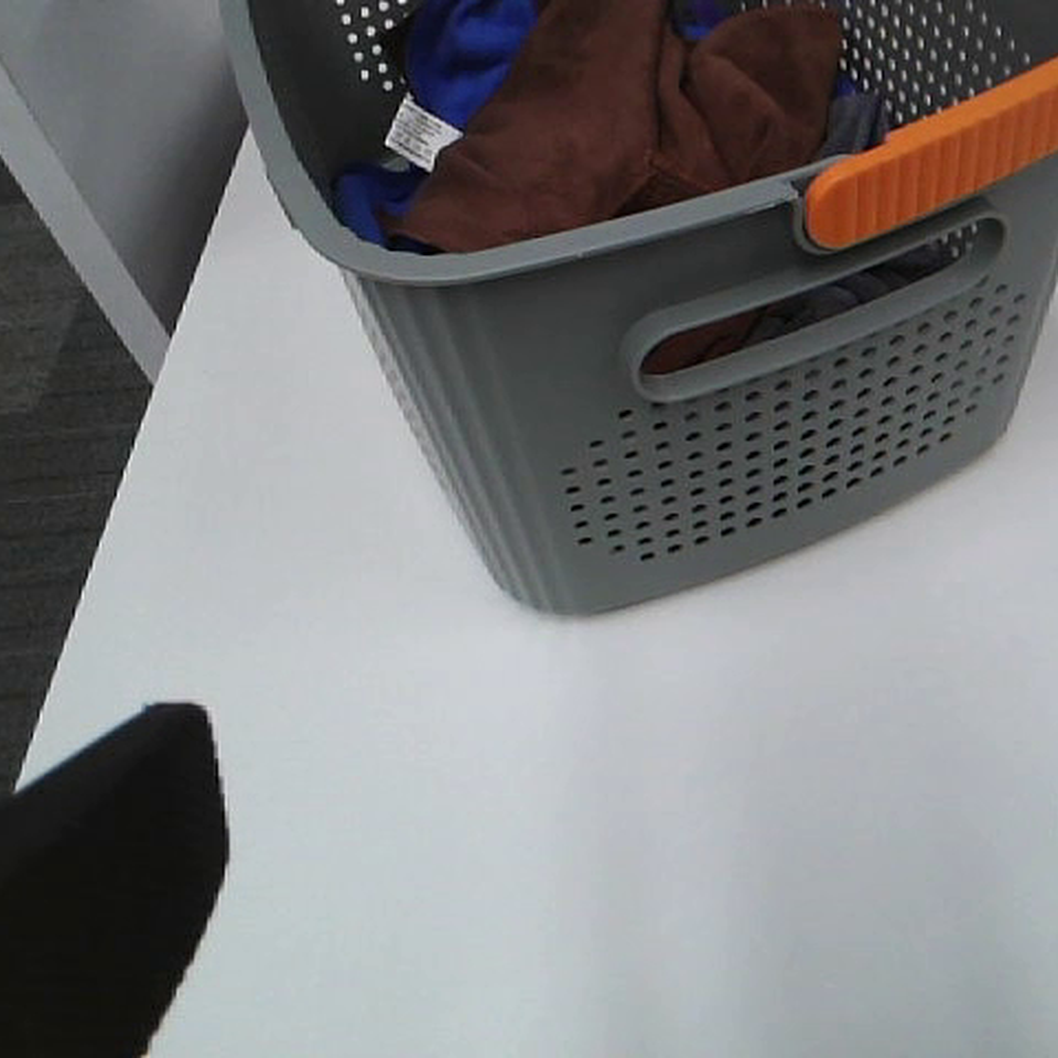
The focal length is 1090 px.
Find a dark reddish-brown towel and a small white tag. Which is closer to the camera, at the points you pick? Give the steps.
Dark reddish-brown towel: pixel (622, 109), depth ≈ 48.2 cm
Small white tag: pixel (417, 131), depth ≈ 55.5 cm
Comparison: 48.2 < 55.5
Closer: dark reddish-brown towel
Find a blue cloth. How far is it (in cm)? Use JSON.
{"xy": [457, 47], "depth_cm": 56.4}
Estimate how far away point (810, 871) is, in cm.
35.8
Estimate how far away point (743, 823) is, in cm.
37.1
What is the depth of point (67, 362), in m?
1.63
